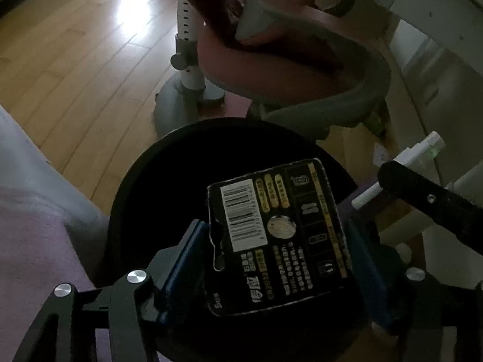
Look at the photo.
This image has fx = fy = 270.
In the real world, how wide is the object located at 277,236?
Looks like 57 millimeters.
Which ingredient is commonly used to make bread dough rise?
Yeast.
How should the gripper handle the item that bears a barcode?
Grip it gently but securely.
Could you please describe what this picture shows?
A black package with a barcode and yellowish printing is seen above a round, dark container, with gripper parts in the foreground and a wooden floor and part of a chair behind.
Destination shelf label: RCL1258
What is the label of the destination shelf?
The destination shelf label is RCL1258.
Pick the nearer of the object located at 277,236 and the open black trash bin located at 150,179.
It's the object located at 277,236.
